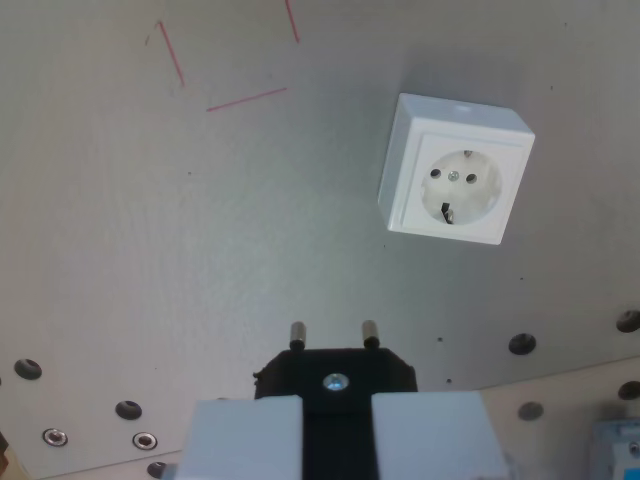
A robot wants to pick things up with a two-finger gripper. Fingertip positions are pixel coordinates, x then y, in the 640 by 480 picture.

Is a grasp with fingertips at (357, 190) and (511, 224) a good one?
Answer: Yes

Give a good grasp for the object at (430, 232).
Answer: [[369, 142], [522, 184]]

